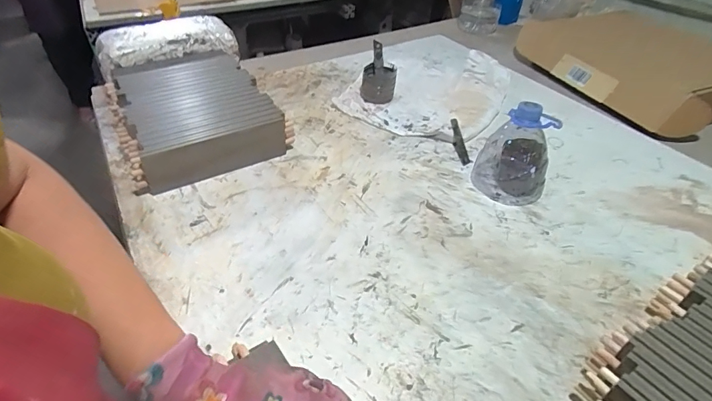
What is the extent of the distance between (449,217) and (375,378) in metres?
0.25

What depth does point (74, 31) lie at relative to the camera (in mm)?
2241

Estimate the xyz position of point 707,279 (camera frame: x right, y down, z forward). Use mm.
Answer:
(345, 77, 410)

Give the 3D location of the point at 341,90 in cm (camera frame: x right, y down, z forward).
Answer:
(-3.1, -23.8, 87.4)

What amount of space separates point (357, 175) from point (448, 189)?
0.14 meters

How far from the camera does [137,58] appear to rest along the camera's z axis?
76.6 cm

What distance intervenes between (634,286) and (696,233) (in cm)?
15.9

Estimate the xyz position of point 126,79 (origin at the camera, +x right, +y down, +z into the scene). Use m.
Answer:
(-0.415, -0.218, 0.728)

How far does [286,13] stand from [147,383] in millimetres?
2306

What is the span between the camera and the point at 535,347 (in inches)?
16.70

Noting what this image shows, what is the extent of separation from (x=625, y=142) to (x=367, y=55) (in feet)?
1.86

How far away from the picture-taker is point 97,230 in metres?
0.33

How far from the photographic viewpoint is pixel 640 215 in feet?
1.89

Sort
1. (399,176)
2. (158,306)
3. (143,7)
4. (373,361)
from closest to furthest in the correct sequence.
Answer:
(158,306), (373,361), (399,176), (143,7)

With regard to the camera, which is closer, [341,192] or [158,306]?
[158,306]

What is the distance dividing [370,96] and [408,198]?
1.003 feet

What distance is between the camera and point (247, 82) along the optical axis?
739 mm

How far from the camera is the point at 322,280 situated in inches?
18.82

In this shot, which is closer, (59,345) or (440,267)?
(59,345)

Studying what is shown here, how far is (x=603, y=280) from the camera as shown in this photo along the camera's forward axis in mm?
490

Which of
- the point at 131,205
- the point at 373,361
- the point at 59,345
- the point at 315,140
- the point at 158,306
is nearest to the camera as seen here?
the point at 59,345

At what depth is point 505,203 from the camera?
1.918 ft

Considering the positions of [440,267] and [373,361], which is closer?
[373,361]
